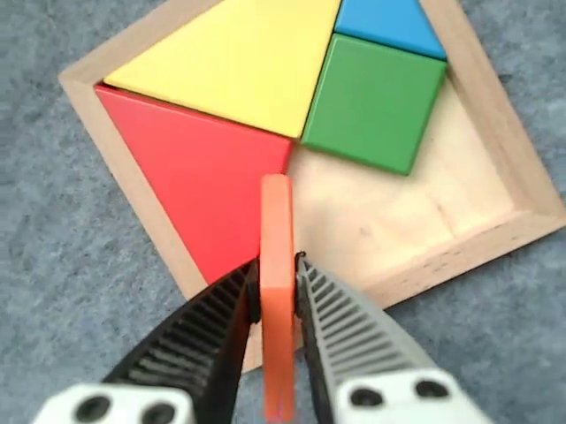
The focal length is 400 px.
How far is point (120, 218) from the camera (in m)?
0.148
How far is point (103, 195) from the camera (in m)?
0.147
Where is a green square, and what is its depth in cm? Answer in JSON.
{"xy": [376, 102], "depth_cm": 12.1}
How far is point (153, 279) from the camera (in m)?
0.150
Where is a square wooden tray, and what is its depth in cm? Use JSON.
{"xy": [402, 216], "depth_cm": 13.3}
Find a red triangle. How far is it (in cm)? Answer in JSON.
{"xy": [208, 181], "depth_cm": 13.1}
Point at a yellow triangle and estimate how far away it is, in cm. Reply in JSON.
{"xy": [239, 62], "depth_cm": 12.5}
